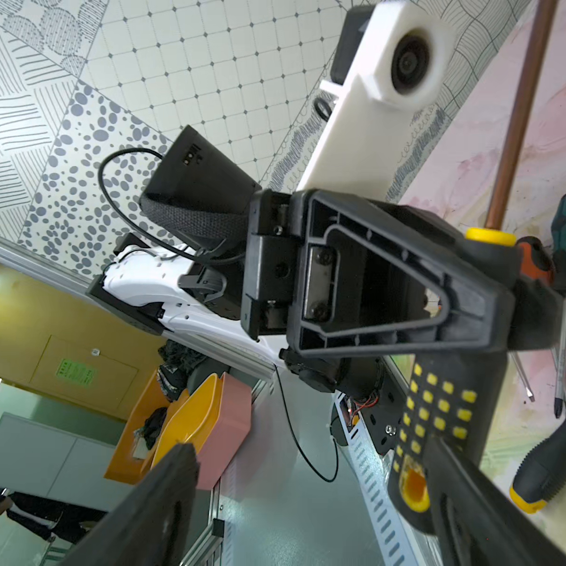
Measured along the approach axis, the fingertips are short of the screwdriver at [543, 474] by 9 centimetres.
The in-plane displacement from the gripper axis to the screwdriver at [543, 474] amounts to 18 centimetres to the right and 15 centimetres down.
